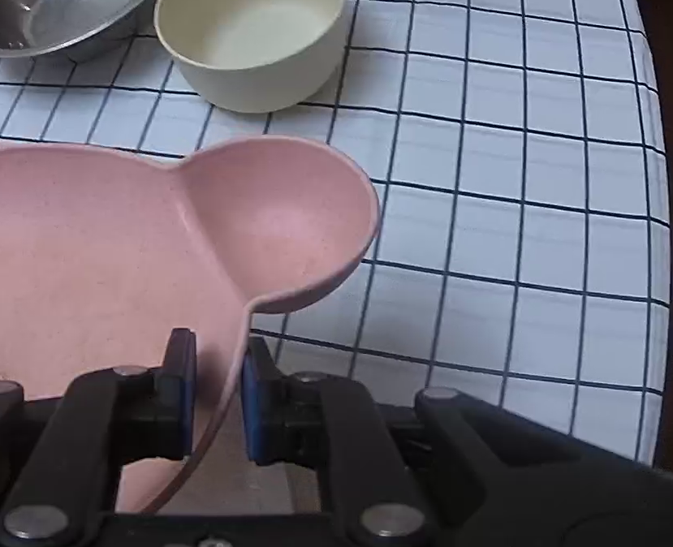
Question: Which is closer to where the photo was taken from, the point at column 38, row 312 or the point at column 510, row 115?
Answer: The point at column 38, row 312 is the nearer one.

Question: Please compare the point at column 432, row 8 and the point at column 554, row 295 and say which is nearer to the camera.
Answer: It looks like the point at column 554, row 295 is nearer.

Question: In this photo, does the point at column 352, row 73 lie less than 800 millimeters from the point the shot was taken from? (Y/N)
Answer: Y

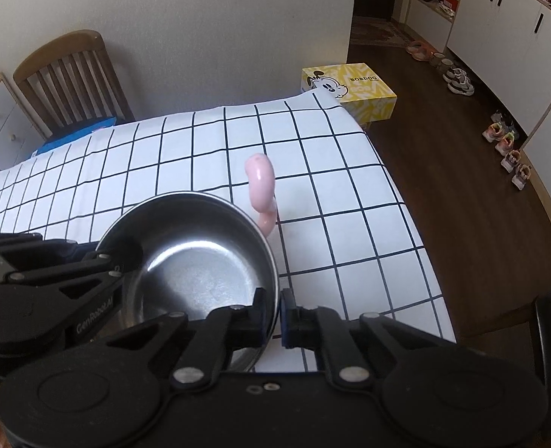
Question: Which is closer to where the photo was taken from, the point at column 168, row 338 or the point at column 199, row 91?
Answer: The point at column 168, row 338 is the nearer one.

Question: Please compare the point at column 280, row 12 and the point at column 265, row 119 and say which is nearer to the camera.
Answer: It looks like the point at column 265, row 119 is nearer.

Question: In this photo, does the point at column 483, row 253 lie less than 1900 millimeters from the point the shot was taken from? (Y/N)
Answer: Y

